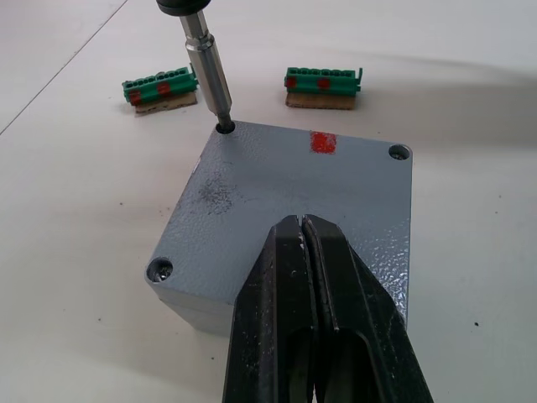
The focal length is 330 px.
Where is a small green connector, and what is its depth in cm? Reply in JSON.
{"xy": [300, 80], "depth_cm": 20.8}
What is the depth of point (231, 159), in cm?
11.8
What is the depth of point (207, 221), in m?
0.104
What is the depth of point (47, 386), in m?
0.130
